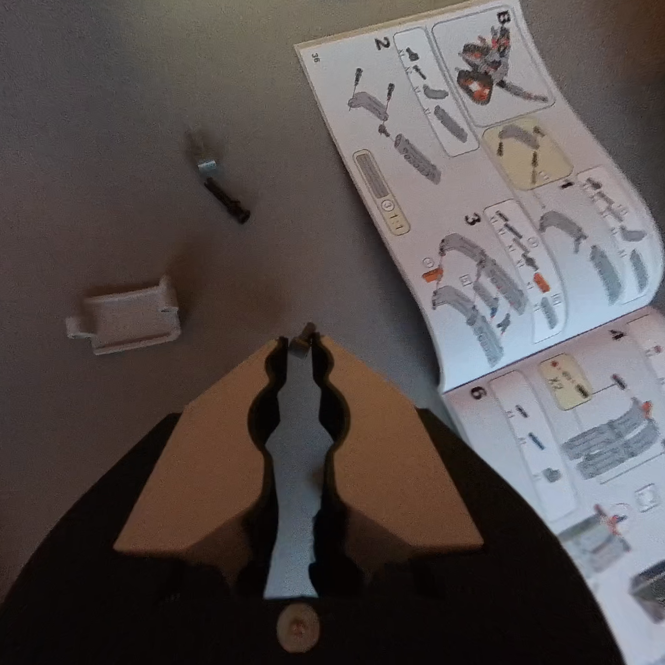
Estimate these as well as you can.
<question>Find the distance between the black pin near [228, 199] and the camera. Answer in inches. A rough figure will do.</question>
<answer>About 7 in</answer>
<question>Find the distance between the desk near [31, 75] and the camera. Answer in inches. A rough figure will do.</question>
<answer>About 6 in</answer>
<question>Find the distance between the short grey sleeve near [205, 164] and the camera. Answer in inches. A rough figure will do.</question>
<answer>About 7 in</answer>
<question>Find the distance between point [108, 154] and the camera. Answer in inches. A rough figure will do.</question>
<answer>About 6 in</answer>
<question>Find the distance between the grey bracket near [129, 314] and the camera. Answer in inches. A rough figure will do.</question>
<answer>About 6 in</answer>
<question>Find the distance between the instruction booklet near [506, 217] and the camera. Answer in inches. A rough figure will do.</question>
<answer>About 7 in</answer>
